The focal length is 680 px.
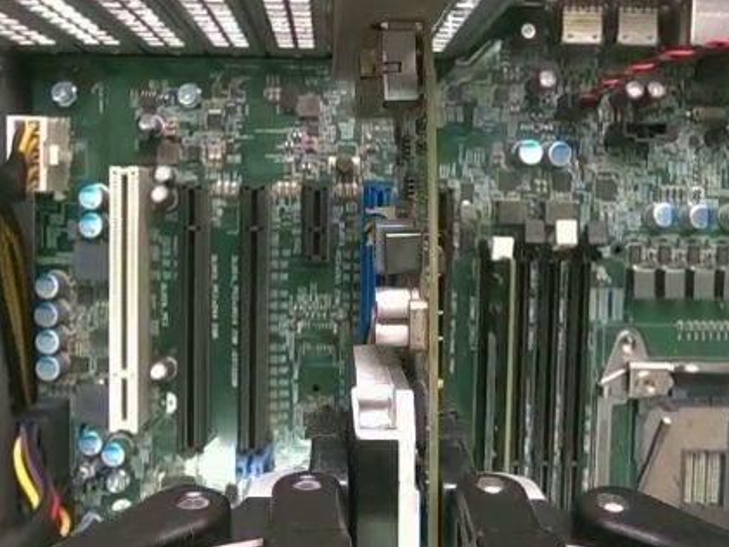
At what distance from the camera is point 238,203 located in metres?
0.23

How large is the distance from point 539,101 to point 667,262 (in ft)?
0.24

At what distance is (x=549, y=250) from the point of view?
22.8cm

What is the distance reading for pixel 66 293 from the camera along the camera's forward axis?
0.23 metres

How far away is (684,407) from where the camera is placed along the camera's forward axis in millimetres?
244

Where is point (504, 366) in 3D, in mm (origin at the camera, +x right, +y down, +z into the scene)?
(48, 31, 238)

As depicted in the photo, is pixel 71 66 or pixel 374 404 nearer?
pixel 374 404

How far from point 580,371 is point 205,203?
141 millimetres

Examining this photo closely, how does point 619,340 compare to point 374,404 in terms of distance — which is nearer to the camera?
point 374,404

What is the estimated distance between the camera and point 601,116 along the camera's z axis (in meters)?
0.23

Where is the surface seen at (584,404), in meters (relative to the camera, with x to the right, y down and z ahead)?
(0.076, 0.045, 0.242)

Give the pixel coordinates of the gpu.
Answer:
(402, 322)

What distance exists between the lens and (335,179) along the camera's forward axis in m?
0.23

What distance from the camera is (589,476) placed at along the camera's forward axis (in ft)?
0.81

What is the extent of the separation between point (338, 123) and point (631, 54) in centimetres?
10.4

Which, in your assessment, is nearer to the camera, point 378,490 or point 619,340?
point 378,490

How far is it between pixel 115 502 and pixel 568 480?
0.16 metres

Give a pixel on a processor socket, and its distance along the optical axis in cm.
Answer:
[710,409], 24.5 cm

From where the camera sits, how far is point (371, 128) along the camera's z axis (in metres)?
0.23
